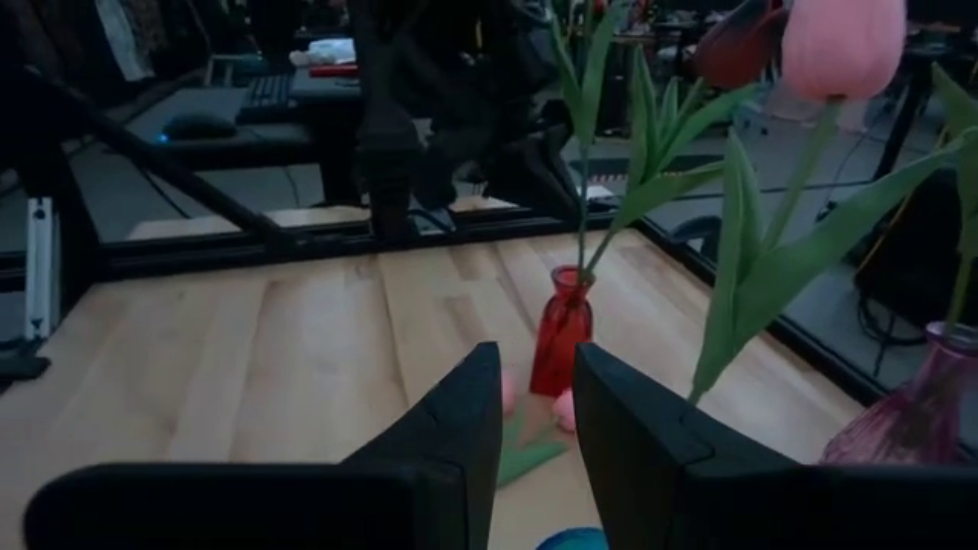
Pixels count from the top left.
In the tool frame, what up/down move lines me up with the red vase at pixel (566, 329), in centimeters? 12.9 centimeters down
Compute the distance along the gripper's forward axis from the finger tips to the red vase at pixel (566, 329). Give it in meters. approximately 0.273 meters
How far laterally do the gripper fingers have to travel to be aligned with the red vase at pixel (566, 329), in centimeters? 4.9 centimeters to the right
